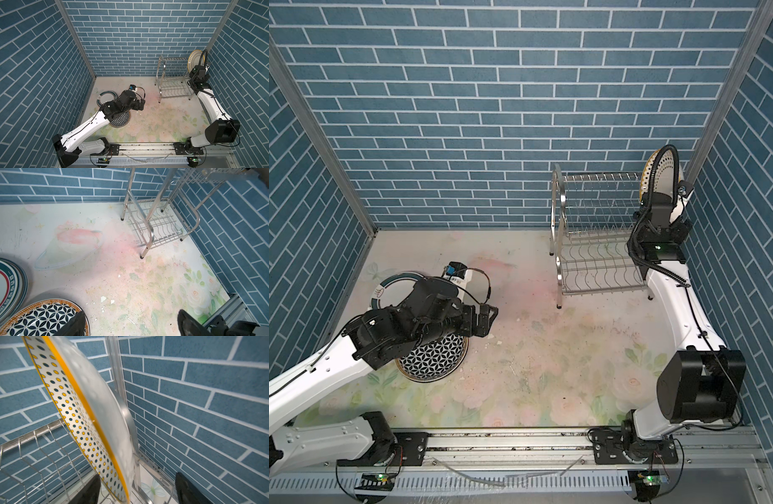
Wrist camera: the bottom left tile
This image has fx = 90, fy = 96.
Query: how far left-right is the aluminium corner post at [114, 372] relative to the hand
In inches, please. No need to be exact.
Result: 3 inches left
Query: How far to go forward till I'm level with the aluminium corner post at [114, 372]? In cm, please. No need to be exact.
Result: ~35 centimetres
